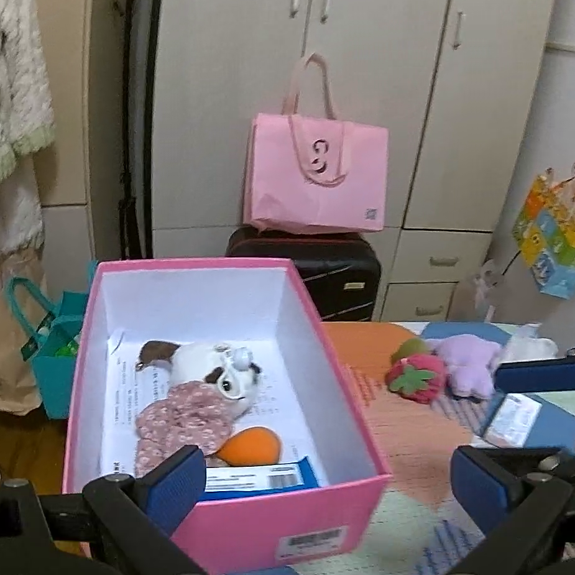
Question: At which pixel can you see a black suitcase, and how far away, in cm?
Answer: (319, 265), 104 cm

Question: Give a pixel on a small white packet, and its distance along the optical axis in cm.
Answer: (511, 421), 47 cm

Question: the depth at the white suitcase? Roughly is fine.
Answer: white suitcase not found

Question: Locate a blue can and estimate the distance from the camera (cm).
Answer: not in this picture

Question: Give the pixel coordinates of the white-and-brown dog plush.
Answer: (219, 377)

